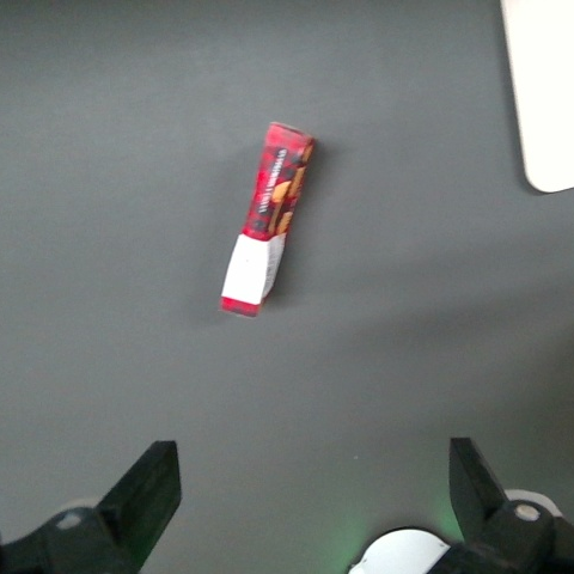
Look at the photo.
To be in line with the box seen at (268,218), the fingertips should slide 0.072 m to the left.
For the fingertips to be even with the box, the arm must advance 0.375 m.
